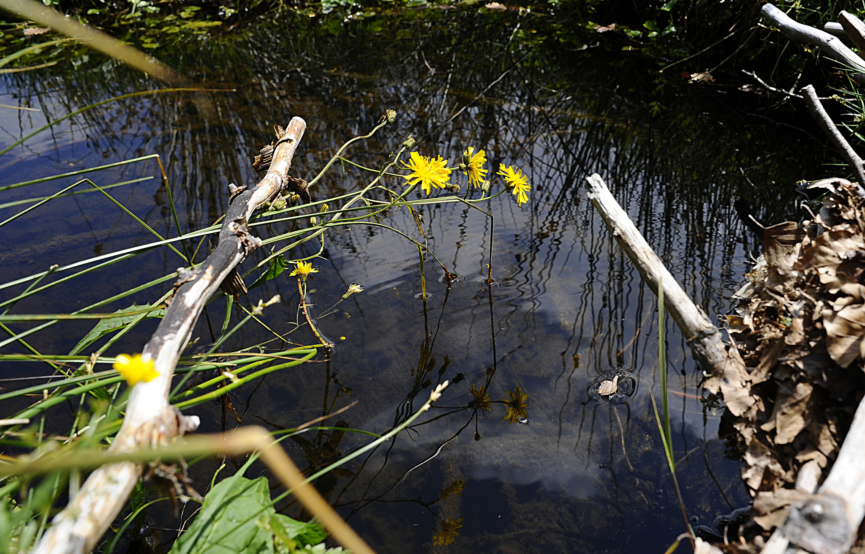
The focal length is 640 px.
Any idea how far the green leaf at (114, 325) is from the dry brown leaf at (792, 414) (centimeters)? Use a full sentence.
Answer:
distance from the green leaf at (114, 325) to the dry brown leaf at (792, 414) is roughly 52.6 centimetres
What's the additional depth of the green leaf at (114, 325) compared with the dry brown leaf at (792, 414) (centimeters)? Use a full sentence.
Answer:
The difference in camera distance, the green leaf at (114, 325) minus the dry brown leaf at (792, 414), is 12.7 centimetres.
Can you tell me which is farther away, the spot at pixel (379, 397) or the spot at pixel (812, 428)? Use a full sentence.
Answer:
Comparing the spot at pixel (379, 397) with the spot at pixel (812, 428), the object at greater depth is the spot at pixel (379, 397).
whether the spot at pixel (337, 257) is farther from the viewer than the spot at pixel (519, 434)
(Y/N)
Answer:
Y
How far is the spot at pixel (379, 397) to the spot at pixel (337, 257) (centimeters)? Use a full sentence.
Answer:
The real-world distance between the spot at pixel (379, 397) and the spot at pixel (337, 257) is approximately 26.1 centimetres.
